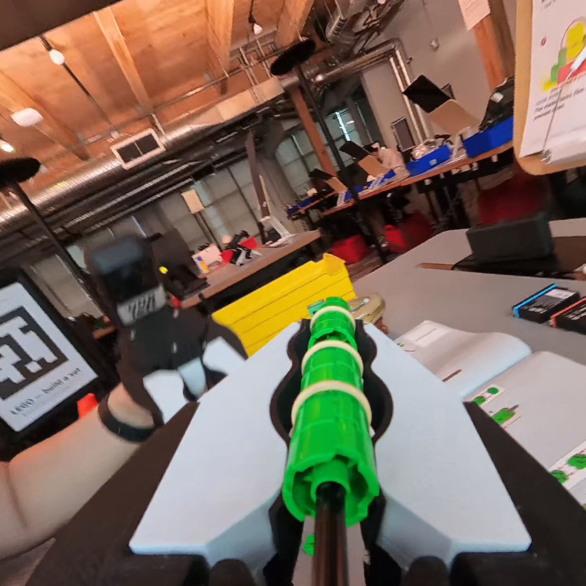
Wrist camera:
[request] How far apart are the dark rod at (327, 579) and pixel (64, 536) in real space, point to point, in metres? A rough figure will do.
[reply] about 0.05 meters
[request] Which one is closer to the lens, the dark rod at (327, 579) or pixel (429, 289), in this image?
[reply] the dark rod at (327, 579)
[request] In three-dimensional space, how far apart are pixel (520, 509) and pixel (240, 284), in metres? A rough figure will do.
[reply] about 1.93 meters
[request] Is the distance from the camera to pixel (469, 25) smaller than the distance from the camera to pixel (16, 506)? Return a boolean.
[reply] false
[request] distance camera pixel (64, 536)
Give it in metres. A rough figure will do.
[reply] about 0.06 meters
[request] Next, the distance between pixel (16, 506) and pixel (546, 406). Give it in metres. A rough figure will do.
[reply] about 0.52 meters
